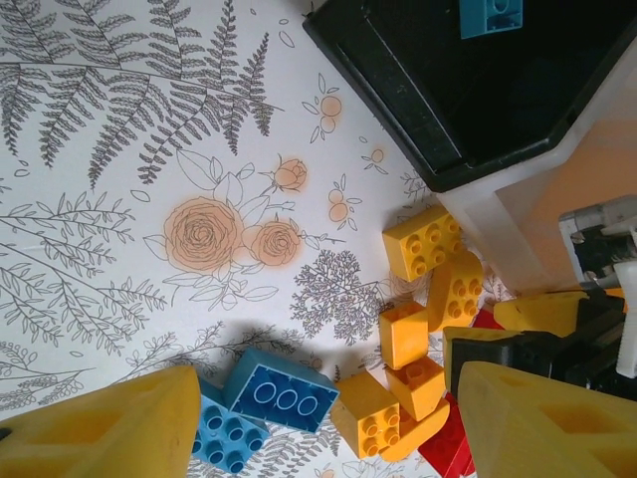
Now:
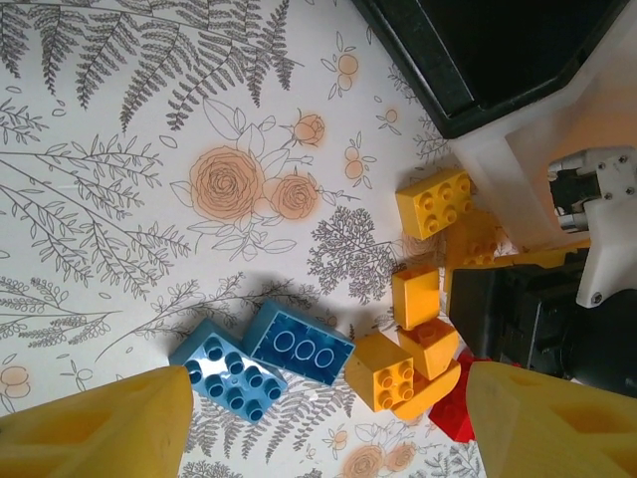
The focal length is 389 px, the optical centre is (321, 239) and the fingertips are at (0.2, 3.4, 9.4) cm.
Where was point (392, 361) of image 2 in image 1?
[377, 408]
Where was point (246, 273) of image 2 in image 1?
[226, 322]
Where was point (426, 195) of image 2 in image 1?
[414, 238]
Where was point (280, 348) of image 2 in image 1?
[260, 399]
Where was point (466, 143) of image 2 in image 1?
[453, 197]
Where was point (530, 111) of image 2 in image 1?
[519, 169]
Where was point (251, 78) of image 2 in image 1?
[227, 126]
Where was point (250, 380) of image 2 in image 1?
[229, 434]
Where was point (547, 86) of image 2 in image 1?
[537, 147]
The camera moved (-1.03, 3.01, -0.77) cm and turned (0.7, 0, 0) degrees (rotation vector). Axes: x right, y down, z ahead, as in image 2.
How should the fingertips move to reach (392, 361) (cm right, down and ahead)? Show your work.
In image 1: (377, 408)
Lens distortion: small
With the camera's turn undone = (377, 408) rotated by (-0.7, 0, 0) degrees = (377, 414)
Shift in y = 414 - 361 = 53 px
Pixels from centre = 414 - 239 = 175 px
Depth = (focal length * move down - pixels from centre * move ahead) / shift = (389 * 3.01 - 175 * (-0.77)) / 53 = (1170.89 - (-134.75)) / 53 = 1305.64 / 53 = 24.6 cm
Right of the camera = (x - centre x) * depth / focal length = (392 - 321) * 24.6 / 389 = 4.5 cm
Down from the camera = (y - centre y) * depth / focal length = (361 - 239) * 24.6 / 389 = 7.7 cm
Offset = (right, down, depth) - fingertips = (4.5, 7.7, 24.6) - (0.2, 3.4, 9.4) = (4.3, 4.3, 15.2) cm
Would closing now pinch that exact spot? no
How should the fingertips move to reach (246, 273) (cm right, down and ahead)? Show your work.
In image 1: (226, 322)
Lens distortion: small
With the camera's turn undone = (226, 322) rotated by (-0.7, 0, 0) degrees = (226, 327)
Shift in y = 327 - 273 = 54 px
Pixels from centre = 327 - 239 = 88 px
Depth = (focal length * move down - pixels from centre * move ahead) / shift = (389 * 3.01 - 88 * (-0.77)) / 54 = (1170.89 - (-67.76)) / 54 = 1238.65 / 54 = 22.9 cm
Right of the camera = (x - centre x) * depth / focal length = (246 - 321) * 22.9 / 389 = -4.4 cm
Down from the camera = (y - centre y) * depth / focal length = (273 - 239) * 22.9 / 389 = 2.0 cm
Offset = (right, down, depth) - fingertips = (-4.4, 2.0, 22.9) - (0.2, 3.4, 9.4) = (-4.6, -1.4, 13.5) cm
Would closing now pinch that exact spot? no
